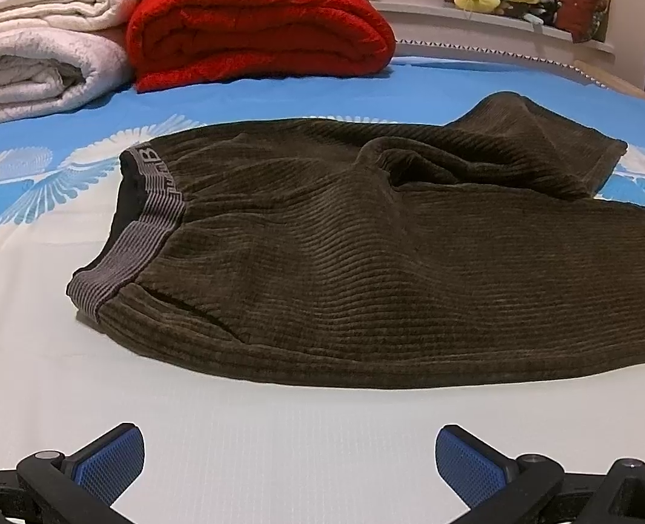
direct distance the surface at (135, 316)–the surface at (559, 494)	274 mm
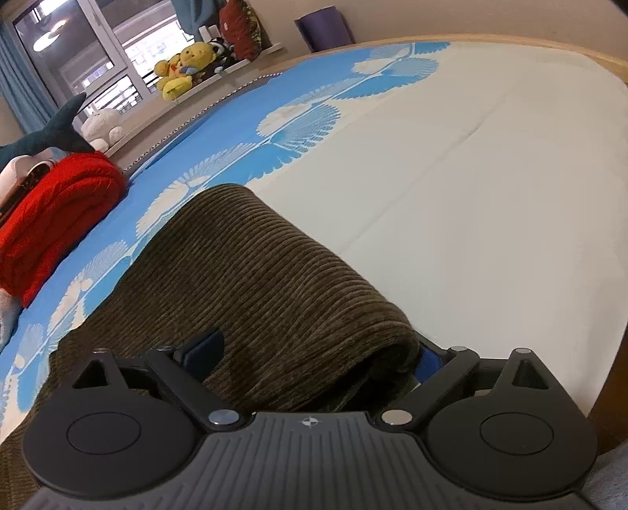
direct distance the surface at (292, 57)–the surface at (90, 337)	1526 mm
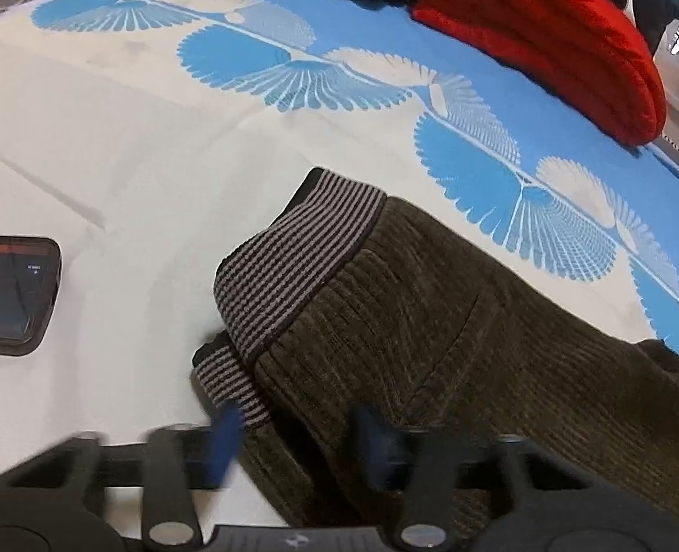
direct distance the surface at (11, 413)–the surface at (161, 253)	126 mm
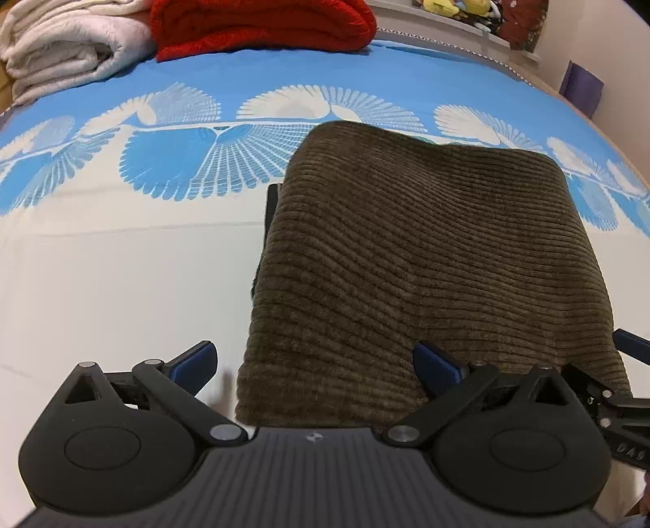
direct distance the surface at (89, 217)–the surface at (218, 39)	588 mm
